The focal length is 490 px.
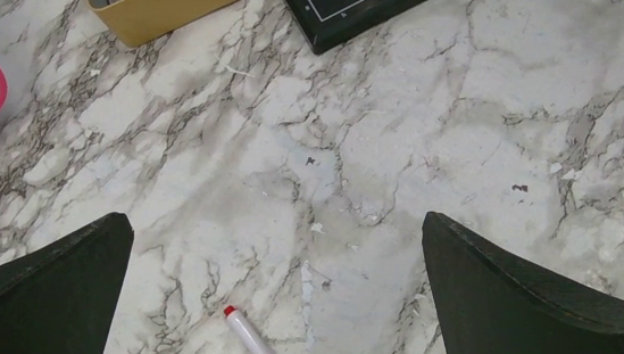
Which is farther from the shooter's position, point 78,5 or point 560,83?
point 78,5

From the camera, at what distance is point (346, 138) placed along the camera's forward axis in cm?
34.2

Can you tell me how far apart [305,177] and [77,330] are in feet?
0.768

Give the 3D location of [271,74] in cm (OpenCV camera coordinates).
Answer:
(-3.1, -7.7, 36.6)

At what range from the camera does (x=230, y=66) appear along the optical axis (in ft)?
1.224

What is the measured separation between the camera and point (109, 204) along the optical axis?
0.353 meters

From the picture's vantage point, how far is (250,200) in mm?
339

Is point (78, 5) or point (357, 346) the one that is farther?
point (78, 5)

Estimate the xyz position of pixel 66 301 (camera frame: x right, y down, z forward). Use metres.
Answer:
(-0.053, 0.027, 0.106)

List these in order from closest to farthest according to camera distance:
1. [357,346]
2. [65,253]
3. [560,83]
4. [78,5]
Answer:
1. [65,253]
2. [357,346]
3. [560,83]
4. [78,5]

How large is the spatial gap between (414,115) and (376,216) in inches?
2.98

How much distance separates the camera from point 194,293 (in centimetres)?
32.5

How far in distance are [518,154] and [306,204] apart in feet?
0.468

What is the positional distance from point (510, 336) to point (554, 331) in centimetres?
1.6

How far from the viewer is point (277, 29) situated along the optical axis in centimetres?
37.7

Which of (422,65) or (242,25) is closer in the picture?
(422,65)

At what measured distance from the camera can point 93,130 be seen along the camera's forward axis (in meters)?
0.374

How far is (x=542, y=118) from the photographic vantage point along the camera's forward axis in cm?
32.7

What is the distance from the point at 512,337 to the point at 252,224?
0.834ft

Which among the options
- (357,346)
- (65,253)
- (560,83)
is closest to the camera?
(65,253)

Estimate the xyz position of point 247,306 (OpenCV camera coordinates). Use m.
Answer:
(-0.042, 0.083, 0.318)

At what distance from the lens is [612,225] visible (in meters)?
0.302

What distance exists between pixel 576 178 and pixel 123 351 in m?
0.312
